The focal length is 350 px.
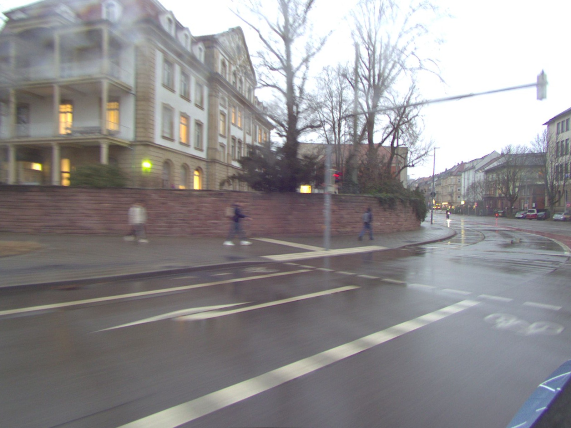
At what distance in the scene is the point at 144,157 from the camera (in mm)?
27872

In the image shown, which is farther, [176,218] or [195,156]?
[195,156]

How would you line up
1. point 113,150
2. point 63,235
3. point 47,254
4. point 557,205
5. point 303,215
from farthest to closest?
point 557,205 → point 113,150 → point 303,215 → point 63,235 → point 47,254

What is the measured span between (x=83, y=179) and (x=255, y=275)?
9.27 m

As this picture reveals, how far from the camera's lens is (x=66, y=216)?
1580cm

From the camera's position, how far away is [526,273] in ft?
30.9

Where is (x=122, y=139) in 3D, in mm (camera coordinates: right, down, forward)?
(-12724, -5547, 26925)

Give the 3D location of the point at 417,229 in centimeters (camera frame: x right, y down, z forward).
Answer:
(1016, 112, 2807)

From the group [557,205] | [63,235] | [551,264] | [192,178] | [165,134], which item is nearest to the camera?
[551,264]

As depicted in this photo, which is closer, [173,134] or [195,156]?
[173,134]

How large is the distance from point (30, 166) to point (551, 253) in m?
35.2

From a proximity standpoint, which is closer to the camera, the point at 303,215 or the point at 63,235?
the point at 63,235

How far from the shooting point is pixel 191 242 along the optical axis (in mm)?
14330

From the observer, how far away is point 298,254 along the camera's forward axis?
12736 millimetres

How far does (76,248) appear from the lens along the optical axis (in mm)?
11339

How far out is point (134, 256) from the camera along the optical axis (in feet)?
34.1

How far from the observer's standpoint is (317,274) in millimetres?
19707

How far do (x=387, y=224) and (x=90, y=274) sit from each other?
772 inches

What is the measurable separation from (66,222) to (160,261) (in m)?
8.99

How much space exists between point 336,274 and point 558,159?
7351cm

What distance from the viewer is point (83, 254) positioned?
33.5 feet

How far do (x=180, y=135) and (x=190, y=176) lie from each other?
405 centimetres

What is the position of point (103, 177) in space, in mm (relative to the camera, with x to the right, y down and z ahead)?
(-8438, -1604, 15950)
